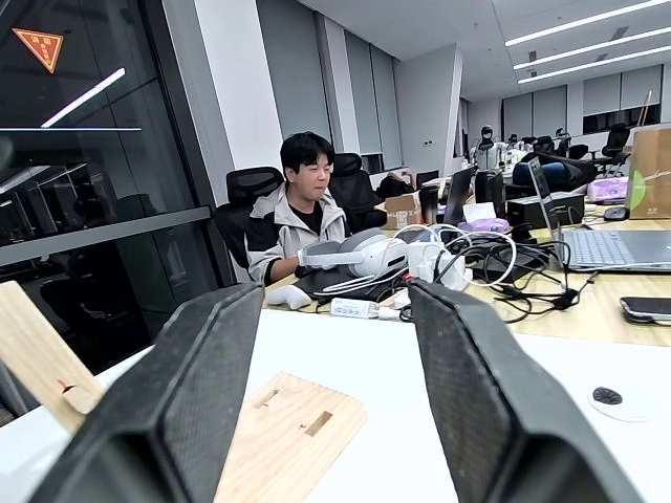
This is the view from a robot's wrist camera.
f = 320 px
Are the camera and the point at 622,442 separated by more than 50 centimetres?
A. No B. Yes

A. No

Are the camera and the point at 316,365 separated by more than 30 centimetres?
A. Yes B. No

A. Yes

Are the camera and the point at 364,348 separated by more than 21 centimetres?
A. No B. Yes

B. Yes

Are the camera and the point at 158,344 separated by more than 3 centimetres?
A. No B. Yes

B. Yes

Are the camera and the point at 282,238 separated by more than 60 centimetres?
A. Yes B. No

A. Yes

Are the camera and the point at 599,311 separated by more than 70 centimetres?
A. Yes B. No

B. No

